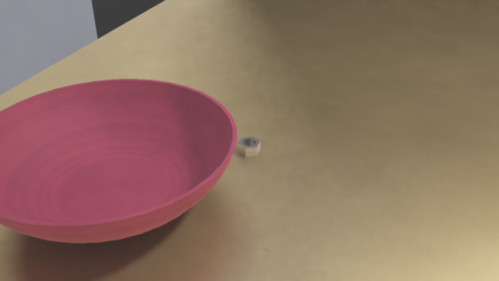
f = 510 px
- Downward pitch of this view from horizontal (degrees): 32
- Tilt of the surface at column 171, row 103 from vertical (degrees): 31
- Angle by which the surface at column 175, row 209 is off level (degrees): 66
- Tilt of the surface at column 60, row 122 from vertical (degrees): 42
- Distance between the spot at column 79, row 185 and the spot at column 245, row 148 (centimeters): 12.8
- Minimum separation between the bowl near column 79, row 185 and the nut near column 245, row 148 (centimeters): 3.0
